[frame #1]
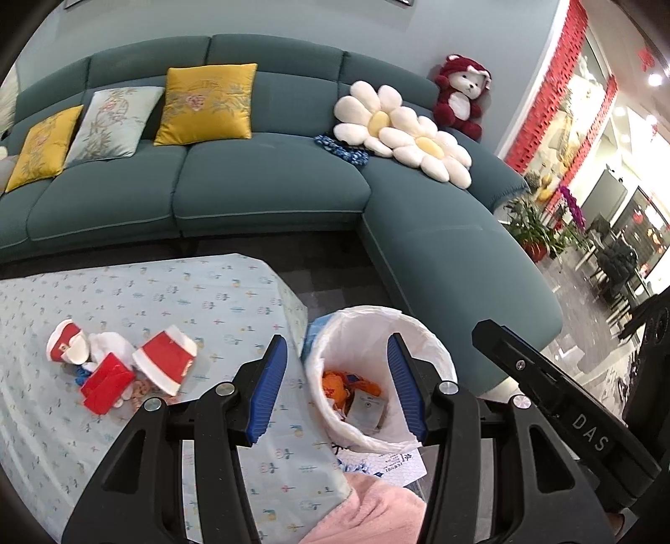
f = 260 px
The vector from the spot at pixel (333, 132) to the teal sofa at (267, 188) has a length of sixty-four centimetres.
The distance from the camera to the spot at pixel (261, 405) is eight centimetres.
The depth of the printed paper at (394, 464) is forty-nine centimetres.
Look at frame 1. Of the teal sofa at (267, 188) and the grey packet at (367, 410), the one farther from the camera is the teal sofa.
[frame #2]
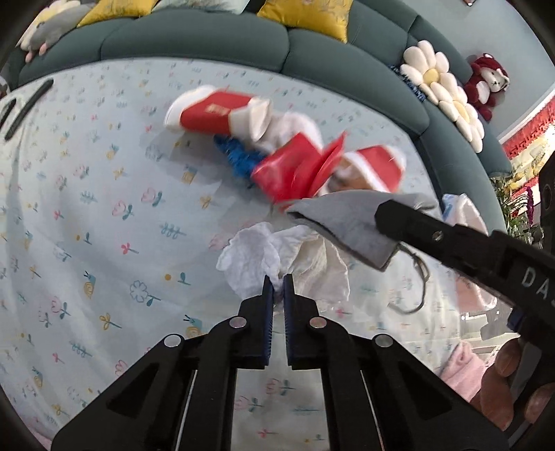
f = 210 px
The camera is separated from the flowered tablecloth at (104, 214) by fourteen centimetres.
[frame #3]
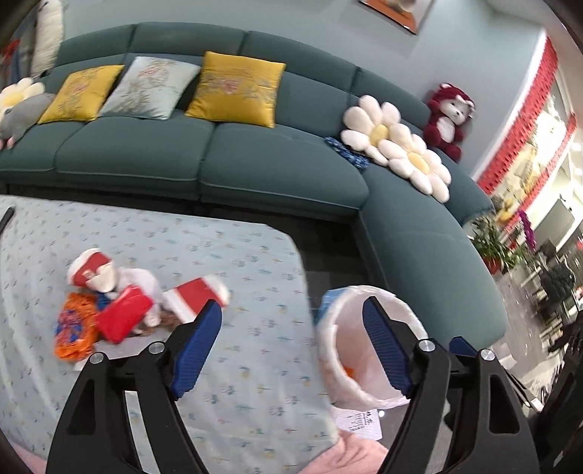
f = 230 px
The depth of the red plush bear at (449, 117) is one hundred thirty-two centimetres.
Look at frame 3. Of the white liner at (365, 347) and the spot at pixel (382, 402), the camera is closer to the spot at pixel (382, 402).
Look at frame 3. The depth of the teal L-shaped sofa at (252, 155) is eighty-four centimetres.
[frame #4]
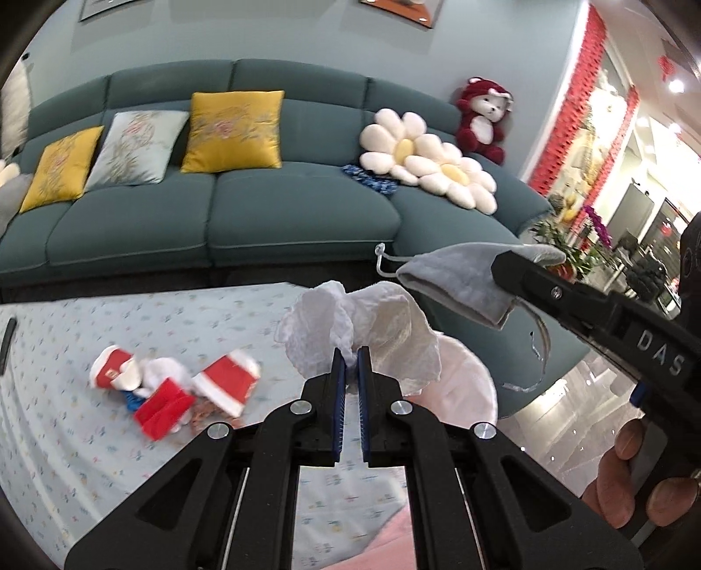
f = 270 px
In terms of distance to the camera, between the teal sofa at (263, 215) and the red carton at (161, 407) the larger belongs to the teal sofa.
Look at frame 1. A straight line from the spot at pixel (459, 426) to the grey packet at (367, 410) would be fifty-two centimetres long.
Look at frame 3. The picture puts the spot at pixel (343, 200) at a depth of ninety-four centimetres.
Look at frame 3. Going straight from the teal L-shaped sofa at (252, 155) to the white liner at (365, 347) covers seventy-five centimetres.
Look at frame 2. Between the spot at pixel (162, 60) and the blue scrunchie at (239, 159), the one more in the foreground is the blue scrunchie at (239, 159).
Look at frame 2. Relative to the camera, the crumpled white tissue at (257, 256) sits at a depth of twelve centimetres.
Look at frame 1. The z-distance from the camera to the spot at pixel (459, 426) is six centimetres.
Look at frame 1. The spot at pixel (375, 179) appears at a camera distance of ninety-eight centimetres.
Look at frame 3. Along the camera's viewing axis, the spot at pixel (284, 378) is thirty-one centimetres out.
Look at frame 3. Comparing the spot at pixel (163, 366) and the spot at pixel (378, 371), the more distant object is the spot at pixel (378, 371).
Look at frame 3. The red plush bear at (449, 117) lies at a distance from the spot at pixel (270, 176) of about one hundred fifty-seven centimetres.
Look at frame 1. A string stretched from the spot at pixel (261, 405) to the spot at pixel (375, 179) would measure one hundred one centimetres.
